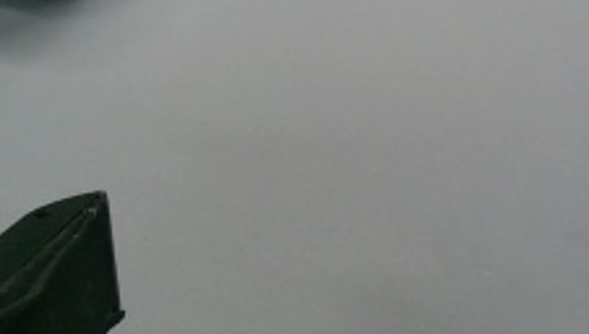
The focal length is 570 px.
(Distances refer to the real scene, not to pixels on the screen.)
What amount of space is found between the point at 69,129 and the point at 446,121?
147 millimetres

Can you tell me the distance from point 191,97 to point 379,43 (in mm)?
87

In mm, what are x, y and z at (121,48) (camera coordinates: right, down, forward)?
(-75, -51, 250)

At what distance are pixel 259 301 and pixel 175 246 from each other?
1.34 inches

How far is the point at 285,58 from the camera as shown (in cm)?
24.7

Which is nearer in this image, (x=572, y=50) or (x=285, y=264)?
(x=285, y=264)

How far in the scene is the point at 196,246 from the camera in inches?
7.40

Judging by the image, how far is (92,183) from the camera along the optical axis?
0.204 meters

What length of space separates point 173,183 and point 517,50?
0.163 meters

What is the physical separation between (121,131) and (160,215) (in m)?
0.043

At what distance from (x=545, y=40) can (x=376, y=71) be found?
84mm

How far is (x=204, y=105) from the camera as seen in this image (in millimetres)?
229

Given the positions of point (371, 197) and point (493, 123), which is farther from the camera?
point (493, 123)

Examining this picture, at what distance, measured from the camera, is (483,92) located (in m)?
0.237

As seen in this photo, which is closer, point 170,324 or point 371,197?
point 170,324

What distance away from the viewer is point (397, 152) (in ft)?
0.706

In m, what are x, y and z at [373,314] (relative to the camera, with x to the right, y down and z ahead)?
(0.025, 0.046, 0.174)

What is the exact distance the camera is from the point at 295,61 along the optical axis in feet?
0.809

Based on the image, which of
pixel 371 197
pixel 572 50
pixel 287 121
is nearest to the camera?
pixel 371 197

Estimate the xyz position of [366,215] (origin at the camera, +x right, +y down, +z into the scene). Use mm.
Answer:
(25, 17, 197)

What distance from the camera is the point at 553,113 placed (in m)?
0.229

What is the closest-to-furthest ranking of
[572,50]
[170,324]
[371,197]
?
[170,324] → [371,197] → [572,50]

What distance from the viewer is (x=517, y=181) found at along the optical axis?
20.7 cm
